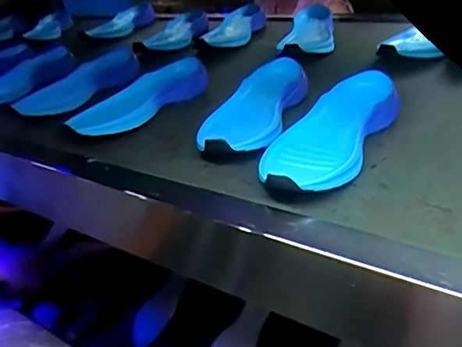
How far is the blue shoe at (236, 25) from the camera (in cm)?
106.2
